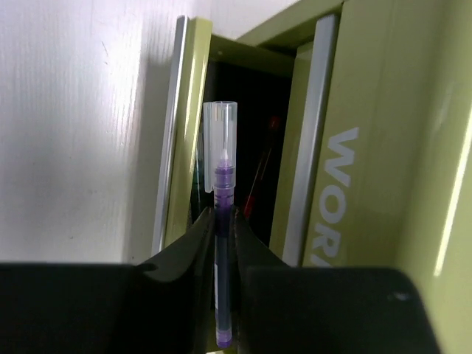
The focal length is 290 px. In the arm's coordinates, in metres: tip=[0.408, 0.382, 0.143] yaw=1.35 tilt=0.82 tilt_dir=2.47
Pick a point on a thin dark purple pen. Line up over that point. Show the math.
Thin dark purple pen: at (220, 177)
Going straight down, the gripper lands at: (170, 177)
Gap right in the picture: about -0.003 m
Gap up in the picture: about 0.019 m
Picture right, in the arm's axes = (cos(yaw), sin(yaw)) = (cos(1.35), sin(1.35)) = (0.219, 0.976)
Picture up, in the arm's axes = (-sin(yaw), cos(yaw)) = (-0.976, 0.219)
Move = gap right * picture right + gap up * picture up = -0.003 * (0.219, 0.976) + 0.019 * (-0.976, 0.219) = (-0.019, 0.001) m
New position = tip + move = (0.408, 0.382) + (-0.019, 0.001) = (0.389, 0.383) m
Length of the move = sqrt((-0.019)^2 + 0.001^2) = 0.019 m
Lined up already (within 0.02 m)? 0.019 < 0.02, so yes
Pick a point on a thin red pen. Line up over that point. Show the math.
Thin red pen: at (259, 177)
Going straight down, the gripper lands at: (170, 177)
Gap right in the picture: about 0.073 m
Gap up in the picture: about 0.001 m
Picture right, in the arm's axes = (cos(yaw), sin(yaw)) = (cos(1.35), sin(1.35)) = (0.219, 0.976)
Picture up, in the arm's axes = (-sin(yaw), cos(yaw)) = (-0.976, 0.219)
Move = gap right * picture right + gap up * picture up = 0.073 * (0.219, 0.976) + 0.001 * (-0.976, 0.219) = (0.015, 0.071) m
New position = tip + move = (0.408, 0.382) + (0.015, 0.071) = (0.423, 0.453) m
Length of the move = sqrt(0.015^2 + 0.071^2) = 0.073 m
Lined up already (within 0.02 m)? 0.073 >= 0.02, so no
